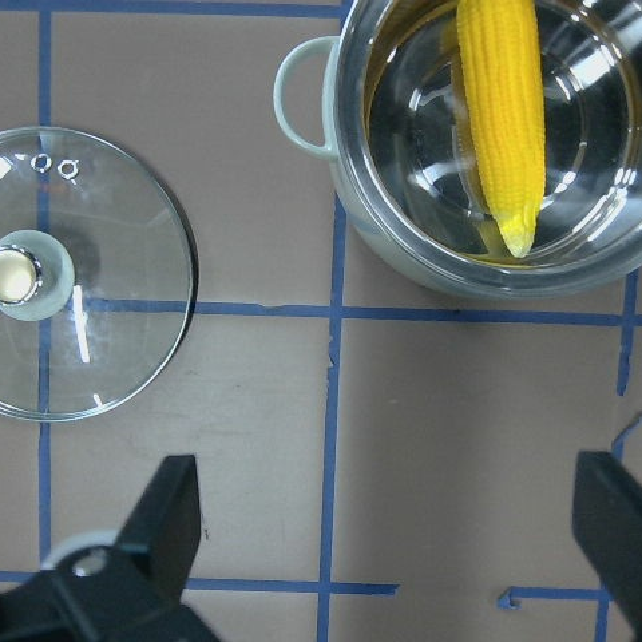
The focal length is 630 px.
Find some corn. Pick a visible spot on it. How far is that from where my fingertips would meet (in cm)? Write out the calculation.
Where the fingertips would meet: pixel (384, 470), depth ≈ 15.9 cm
Corn: pixel (496, 30), depth ≈ 39.2 cm
Ahead = object depth − fingertip depth = 39.2 − 15.9 = 23.3 cm
Right of the fingertips ≈ 8.7 cm
Down from the fingertips ≈ -22.0 cm
Total distance = √(ahead² + right² + down²) = √(23.3² + 8.7² + (-22.0)²) = 33.2 cm
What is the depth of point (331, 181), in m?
0.499
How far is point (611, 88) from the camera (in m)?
0.438
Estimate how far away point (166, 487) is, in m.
0.127
